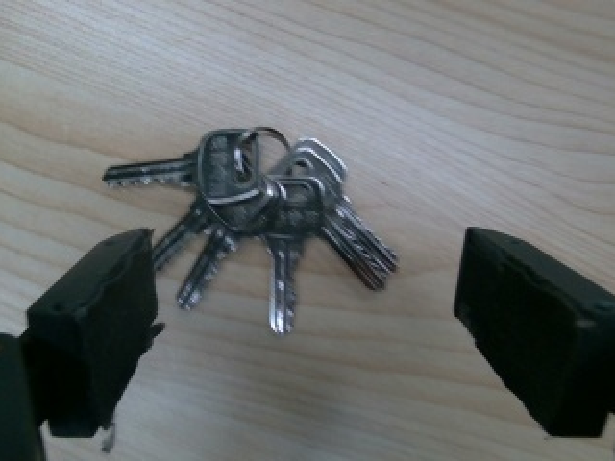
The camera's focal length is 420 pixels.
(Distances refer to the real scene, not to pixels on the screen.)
**Say how far point (x=306, y=102) is from point (x=98, y=104).**
about 6.8 centimetres

**How distant is point (x=496, y=310) from point (x=306, y=271)?**
about 6.7 centimetres

**What distance separates point (x=306, y=271) from the camera?**
about 14.1 centimetres

